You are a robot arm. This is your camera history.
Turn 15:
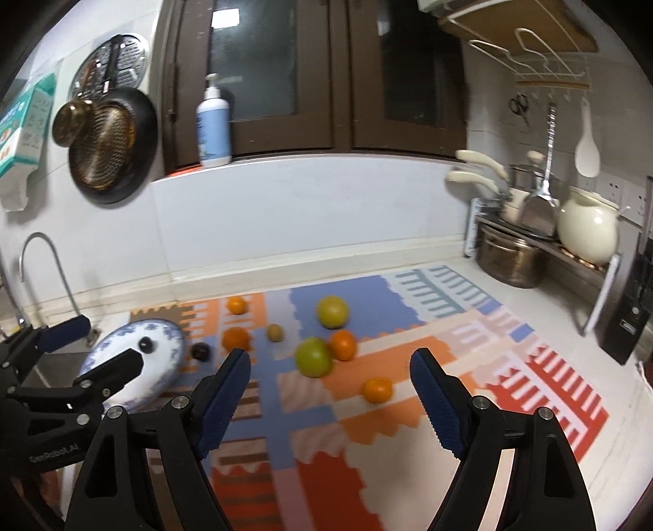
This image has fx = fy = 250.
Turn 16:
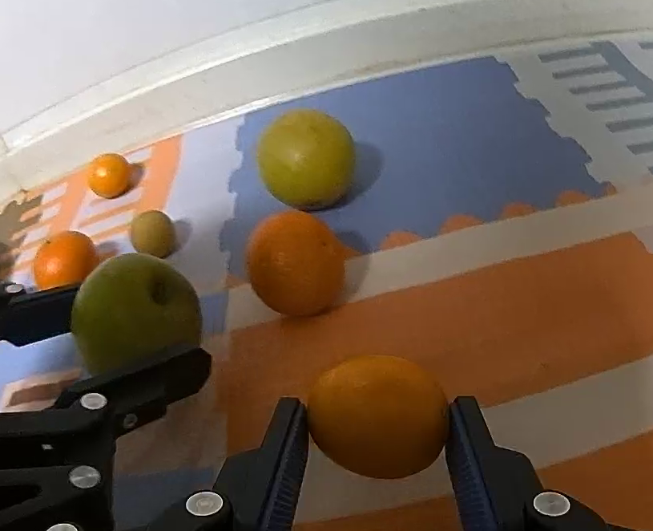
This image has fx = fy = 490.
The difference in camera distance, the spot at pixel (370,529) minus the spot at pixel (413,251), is -79mm.
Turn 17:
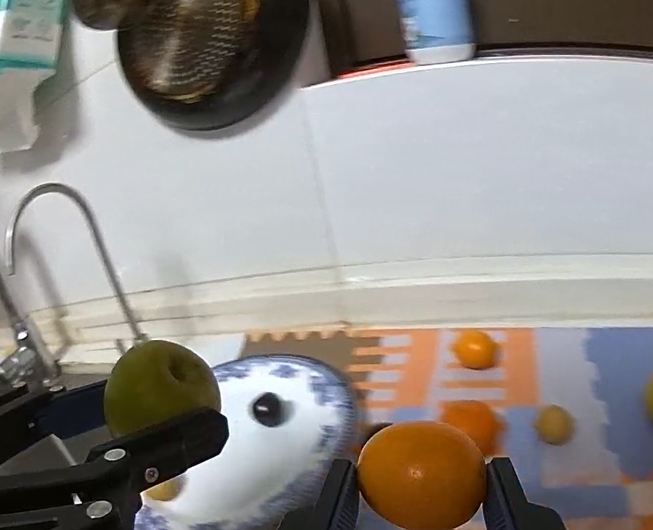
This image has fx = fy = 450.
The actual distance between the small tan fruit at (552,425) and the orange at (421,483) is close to 195mm.
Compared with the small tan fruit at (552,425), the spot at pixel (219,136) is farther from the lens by 201mm.
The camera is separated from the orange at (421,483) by 98mm.
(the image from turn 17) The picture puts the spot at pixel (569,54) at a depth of 349mm.
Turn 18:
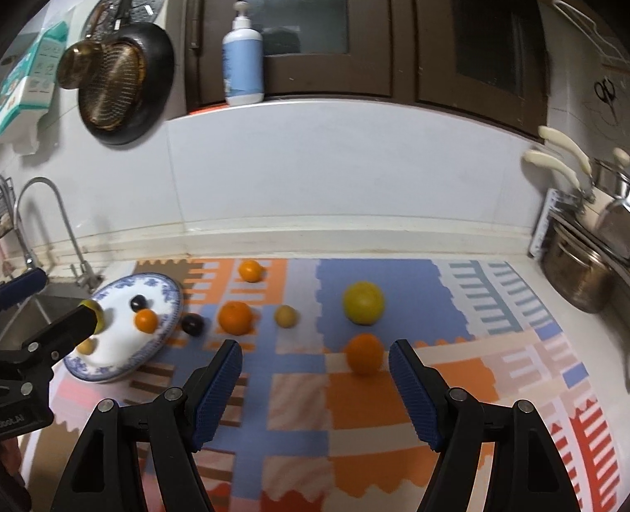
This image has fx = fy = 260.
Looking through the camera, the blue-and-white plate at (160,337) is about 248mm away.
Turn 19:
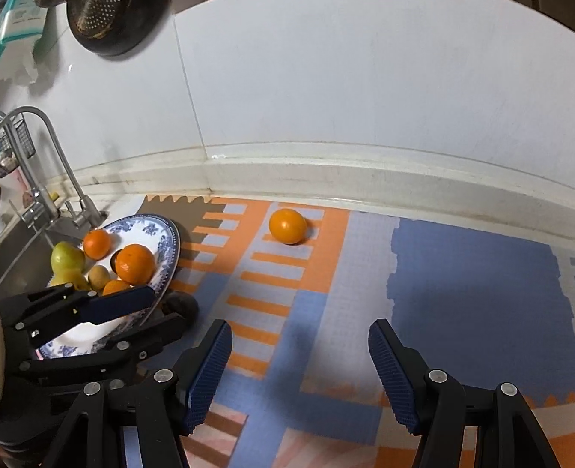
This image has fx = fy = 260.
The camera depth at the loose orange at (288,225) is 230mm.
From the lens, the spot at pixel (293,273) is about 216mm away.
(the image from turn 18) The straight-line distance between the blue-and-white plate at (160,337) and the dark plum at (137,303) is 82mm.
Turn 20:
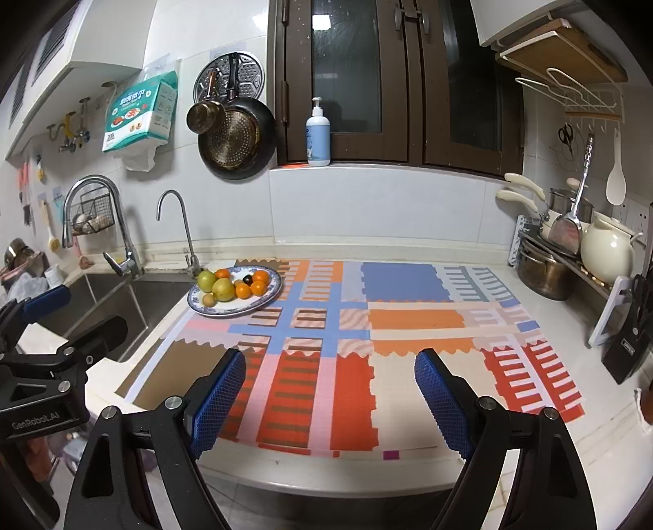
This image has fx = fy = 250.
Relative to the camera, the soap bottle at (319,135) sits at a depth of 543mm.
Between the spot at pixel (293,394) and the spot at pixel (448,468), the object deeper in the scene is the spot at pixel (293,394).
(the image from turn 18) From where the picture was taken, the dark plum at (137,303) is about 287mm away.
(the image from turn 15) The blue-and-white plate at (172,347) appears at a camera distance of 317mm.
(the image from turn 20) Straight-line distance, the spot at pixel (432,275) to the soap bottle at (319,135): 448mm.
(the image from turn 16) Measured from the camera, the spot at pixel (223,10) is 337mm away.
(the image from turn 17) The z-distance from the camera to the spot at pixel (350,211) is 434mm.
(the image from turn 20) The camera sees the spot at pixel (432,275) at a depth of 590mm.
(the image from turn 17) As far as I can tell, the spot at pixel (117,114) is 472mm from the camera.
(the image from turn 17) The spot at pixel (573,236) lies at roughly 366mm from the camera.
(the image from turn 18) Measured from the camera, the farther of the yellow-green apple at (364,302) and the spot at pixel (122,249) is the spot at pixel (122,249).
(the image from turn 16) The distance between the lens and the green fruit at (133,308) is 152mm.
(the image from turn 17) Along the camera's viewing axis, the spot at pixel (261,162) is 442mm out.
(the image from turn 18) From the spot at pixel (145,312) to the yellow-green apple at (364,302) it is 266mm.
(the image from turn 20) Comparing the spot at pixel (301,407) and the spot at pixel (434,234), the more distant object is the spot at pixel (434,234).
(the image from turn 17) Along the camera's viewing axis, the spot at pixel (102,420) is 174mm out.
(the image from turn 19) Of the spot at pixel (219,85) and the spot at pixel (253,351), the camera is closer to the spot at pixel (253,351).
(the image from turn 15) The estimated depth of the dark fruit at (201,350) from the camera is 303mm.
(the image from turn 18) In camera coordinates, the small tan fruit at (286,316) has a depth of 279mm.
